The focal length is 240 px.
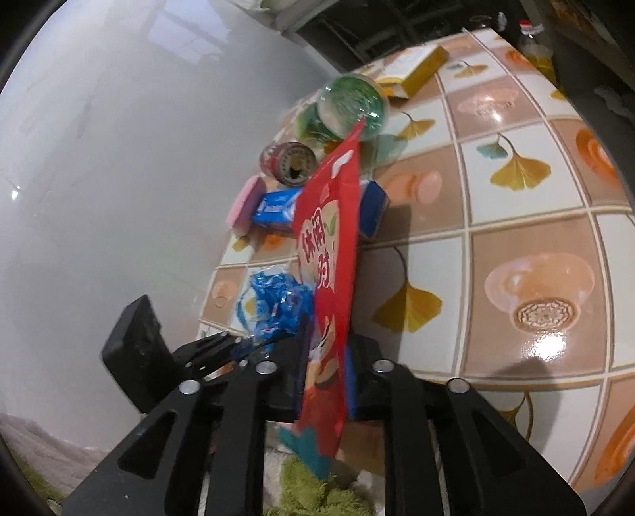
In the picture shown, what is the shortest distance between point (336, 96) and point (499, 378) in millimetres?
209

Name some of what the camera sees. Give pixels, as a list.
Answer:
- red snack bag [331, 254]

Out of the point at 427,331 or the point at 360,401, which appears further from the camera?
the point at 427,331

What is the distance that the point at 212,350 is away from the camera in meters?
0.200

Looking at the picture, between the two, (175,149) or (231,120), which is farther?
(231,120)

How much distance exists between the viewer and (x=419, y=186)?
169mm

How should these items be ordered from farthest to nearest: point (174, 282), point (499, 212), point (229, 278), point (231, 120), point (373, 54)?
1. point (373, 54)
2. point (231, 120)
3. point (174, 282)
4. point (229, 278)
5. point (499, 212)

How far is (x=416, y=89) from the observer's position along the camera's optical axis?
219 mm

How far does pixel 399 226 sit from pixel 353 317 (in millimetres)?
72

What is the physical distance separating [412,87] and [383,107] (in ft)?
0.332

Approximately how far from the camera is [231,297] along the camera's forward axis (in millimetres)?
303

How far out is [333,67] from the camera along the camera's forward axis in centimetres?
86.8

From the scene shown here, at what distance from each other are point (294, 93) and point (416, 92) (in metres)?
0.665

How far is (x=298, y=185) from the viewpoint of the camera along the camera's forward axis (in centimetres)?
29.6

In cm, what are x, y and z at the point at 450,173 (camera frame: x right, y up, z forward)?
(9.2, 6.5, 15.3)

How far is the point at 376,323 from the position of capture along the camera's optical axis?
0.484 feet

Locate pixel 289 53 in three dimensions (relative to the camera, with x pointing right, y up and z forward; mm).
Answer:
(-142, 851, 716)

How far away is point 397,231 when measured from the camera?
0.166 m
